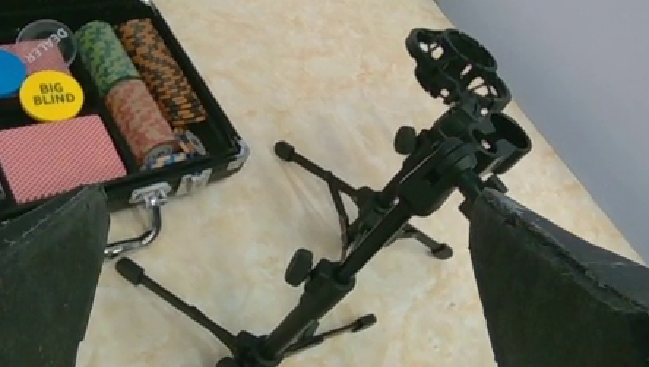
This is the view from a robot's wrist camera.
Camera-to-point (440, 173) range?
[1] 25 inches
[2] 11 inches

[2] 11 inches

Which one is farther, camera-wise: point (138, 183) or point (553, 278)?
[1] point (553, 278)
[2] point (138, 183)

[2] point (138, 183)

How far away does point (339, 47) sit from the point where this was shot?
[1] 30 inches
[2] 55 inches
[3] 99 inches

[1] 30 inches

